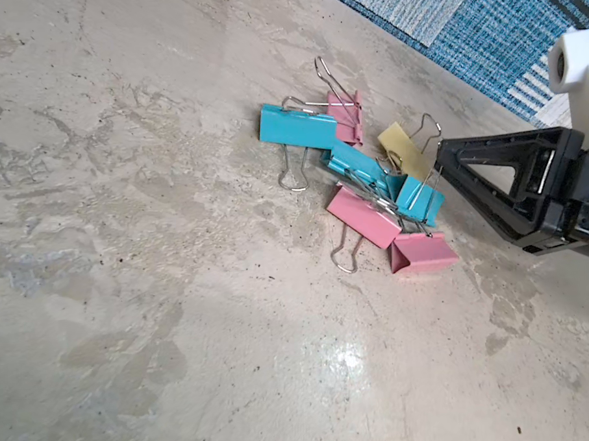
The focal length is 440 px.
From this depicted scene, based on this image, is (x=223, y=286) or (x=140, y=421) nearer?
(x=140, y=421)

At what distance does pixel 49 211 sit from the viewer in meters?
0.216

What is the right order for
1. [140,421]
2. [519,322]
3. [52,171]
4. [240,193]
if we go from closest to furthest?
[140,421]
[52,171]
[240,193]
[519,322]

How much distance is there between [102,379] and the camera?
0.615 feet

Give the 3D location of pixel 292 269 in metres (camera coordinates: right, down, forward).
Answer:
(0.000, 0.028, 0.260)

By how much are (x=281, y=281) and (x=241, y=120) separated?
11.1 cm

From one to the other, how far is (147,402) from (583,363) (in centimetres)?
36.1

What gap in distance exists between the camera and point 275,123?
0.297 metres

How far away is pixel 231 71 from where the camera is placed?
0.327 metres

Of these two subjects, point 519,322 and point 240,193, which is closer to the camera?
point 240,193

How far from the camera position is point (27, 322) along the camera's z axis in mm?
188

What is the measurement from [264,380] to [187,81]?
0.186 m

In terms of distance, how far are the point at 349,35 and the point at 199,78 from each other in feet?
0.628

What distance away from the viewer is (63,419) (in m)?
0.175

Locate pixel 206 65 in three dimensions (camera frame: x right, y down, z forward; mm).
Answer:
(-57, -97, 318)

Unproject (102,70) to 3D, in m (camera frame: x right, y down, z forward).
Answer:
(-0.105, -0.078, 0.274)

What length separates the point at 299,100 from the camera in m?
0.342

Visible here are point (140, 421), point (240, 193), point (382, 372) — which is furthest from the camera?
point (240, 193)

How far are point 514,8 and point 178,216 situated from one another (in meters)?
0.466

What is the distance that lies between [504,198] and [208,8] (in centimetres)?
25.1

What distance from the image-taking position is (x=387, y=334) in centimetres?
26.6

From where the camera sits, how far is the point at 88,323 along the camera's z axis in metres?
0.197
